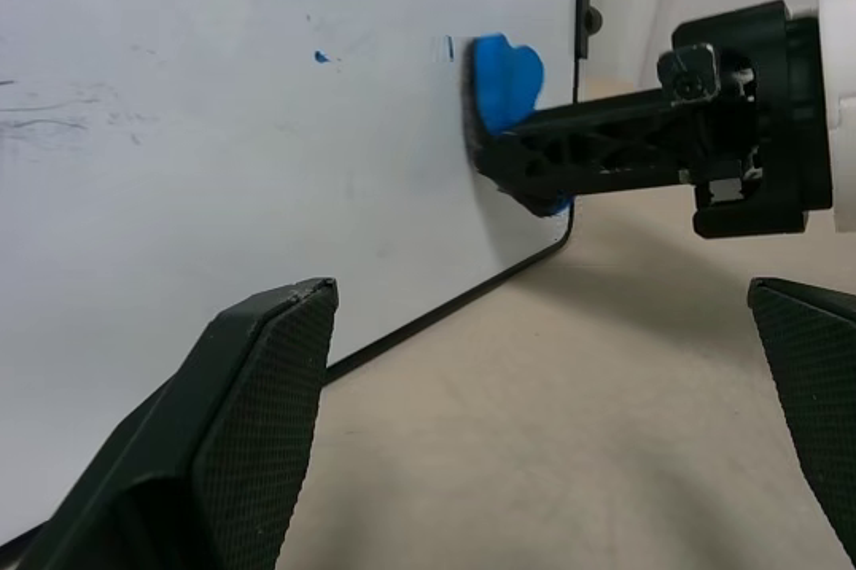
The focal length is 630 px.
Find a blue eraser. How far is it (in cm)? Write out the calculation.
Position in the image: (506, 72)
Opposite edges: (508, 42), (508, 128)
Span in pixels = 128 − 42 = 86 px
True span ≈ 2.6 cm
Distance = focal length × true span ÷ span in pixels = 630 × 2.6 ÷ 86 = 19.0 cm
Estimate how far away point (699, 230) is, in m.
0.17
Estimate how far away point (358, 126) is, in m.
0.16
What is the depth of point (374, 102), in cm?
16.2
